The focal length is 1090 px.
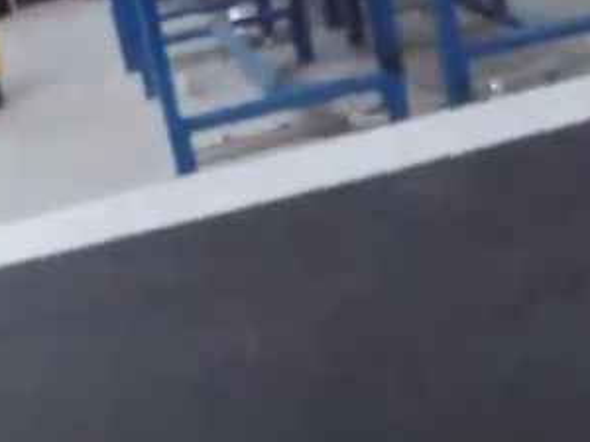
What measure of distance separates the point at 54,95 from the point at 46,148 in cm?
93.8

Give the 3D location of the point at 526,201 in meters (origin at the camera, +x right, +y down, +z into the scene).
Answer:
(0.190, -0.015, 0.878)

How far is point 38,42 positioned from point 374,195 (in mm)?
6193

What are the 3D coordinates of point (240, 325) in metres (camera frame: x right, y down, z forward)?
(-0.038, 0.073, 0.763)

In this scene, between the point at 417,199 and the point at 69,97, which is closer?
the point at 417,199

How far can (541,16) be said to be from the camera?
463.1 cm

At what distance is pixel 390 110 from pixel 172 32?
7.232 feet

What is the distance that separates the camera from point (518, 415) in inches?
23.22

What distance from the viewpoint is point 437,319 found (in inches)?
28.31

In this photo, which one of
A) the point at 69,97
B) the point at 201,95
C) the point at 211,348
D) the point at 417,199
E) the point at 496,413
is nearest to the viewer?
the point at 496,413

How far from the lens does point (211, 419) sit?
64.9cm

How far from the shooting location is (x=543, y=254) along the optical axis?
0.775m

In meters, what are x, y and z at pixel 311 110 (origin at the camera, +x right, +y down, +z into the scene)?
(0.064, -0.417, 4.119)

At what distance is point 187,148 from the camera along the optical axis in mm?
3555

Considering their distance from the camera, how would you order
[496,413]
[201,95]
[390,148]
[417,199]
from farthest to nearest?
[201,95]
[390,148]
[417,199]
[496,413]

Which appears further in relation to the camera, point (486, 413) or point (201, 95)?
point (201, 95)

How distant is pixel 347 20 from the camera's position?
203.57 inches

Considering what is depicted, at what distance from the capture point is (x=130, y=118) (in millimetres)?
4699

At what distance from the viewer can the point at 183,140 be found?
3.543 metres

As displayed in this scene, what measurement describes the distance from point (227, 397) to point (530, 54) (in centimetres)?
388.6

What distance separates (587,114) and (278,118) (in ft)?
10.105

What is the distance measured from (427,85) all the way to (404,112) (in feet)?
1.433
